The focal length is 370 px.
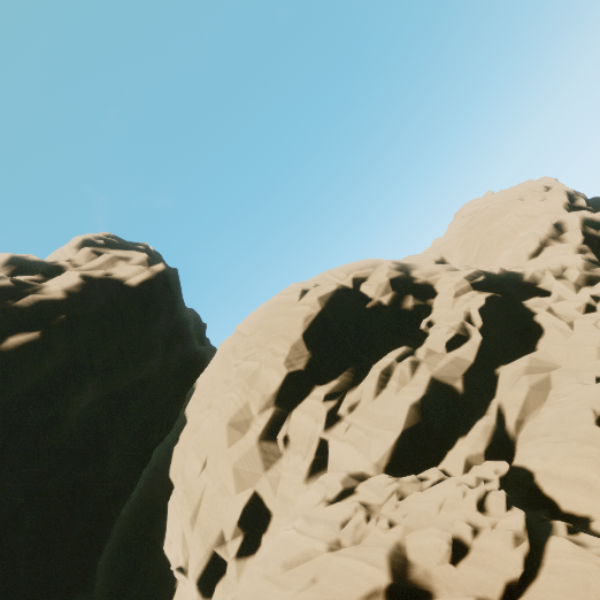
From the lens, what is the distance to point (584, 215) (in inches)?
1036

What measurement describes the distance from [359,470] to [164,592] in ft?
32.1

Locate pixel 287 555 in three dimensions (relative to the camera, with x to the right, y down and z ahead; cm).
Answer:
(-29, 574, 865)

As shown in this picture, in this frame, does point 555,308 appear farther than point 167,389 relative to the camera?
No

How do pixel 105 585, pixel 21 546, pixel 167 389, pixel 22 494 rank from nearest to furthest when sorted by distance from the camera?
pixel 105 585 → pixel 21 546 → pixel 22 494 → pixel 167 389

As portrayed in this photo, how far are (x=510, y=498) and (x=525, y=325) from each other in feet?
36.7

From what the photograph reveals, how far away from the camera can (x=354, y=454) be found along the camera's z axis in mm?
12108

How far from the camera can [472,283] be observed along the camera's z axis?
19.6m

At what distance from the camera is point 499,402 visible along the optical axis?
13895 millimetres

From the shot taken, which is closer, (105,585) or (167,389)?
(105,585)

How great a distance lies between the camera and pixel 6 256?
30.7 meters

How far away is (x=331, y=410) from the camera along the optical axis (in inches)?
536

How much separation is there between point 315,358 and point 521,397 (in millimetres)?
7474

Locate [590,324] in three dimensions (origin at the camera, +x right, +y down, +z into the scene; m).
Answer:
(12.99, 1.06, 17.13)

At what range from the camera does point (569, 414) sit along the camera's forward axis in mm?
11616

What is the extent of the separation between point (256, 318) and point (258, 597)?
42.9 feet

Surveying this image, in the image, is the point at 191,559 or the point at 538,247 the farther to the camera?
the point at 538,247

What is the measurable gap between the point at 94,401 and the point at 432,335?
2140 centimetres

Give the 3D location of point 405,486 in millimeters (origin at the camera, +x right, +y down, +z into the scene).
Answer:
(2874, 5119, 10593)

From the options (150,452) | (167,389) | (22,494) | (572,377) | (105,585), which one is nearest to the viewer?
(572,377)

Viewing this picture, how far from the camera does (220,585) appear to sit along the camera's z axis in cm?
1237

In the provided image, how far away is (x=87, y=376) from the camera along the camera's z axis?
2371 centimetres

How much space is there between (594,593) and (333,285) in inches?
581
